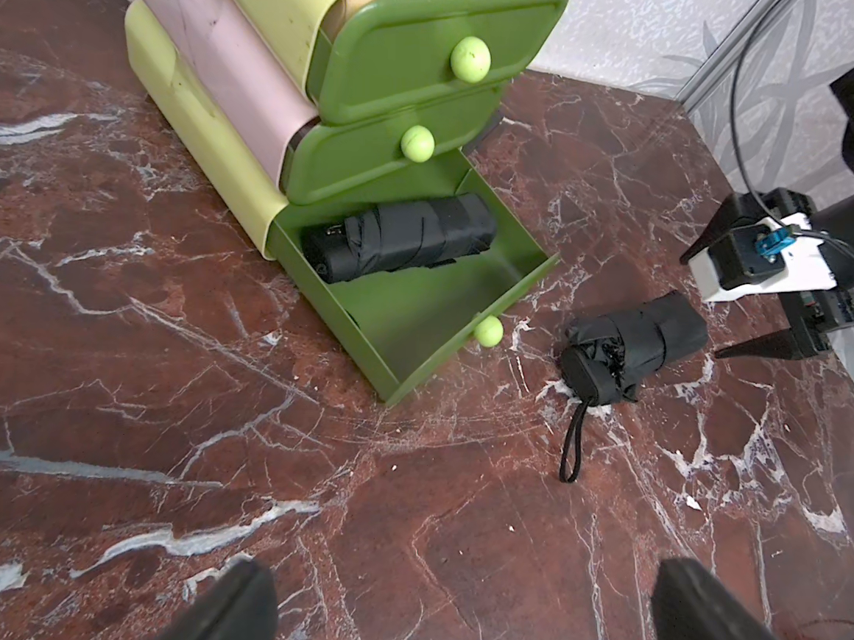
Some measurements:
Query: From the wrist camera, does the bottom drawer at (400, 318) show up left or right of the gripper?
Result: Left
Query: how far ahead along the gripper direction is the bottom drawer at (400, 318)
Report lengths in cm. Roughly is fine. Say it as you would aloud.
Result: Thirty centimetres
